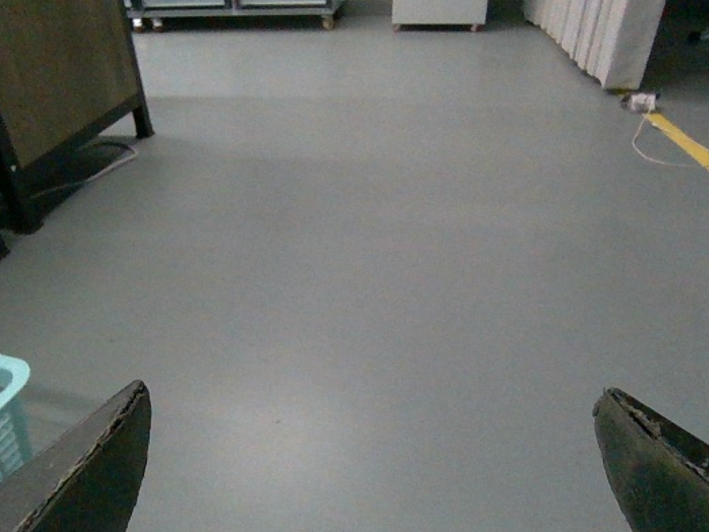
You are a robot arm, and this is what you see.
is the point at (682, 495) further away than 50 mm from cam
yes

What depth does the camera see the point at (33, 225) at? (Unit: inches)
Somewhere near 47.9 in.

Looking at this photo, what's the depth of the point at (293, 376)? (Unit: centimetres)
I'd say 85.4 cm.

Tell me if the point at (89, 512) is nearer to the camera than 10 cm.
yes

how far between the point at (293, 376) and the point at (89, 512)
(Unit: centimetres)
roughly 79.4 cm

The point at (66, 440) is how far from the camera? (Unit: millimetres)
Roughly 77 mm.

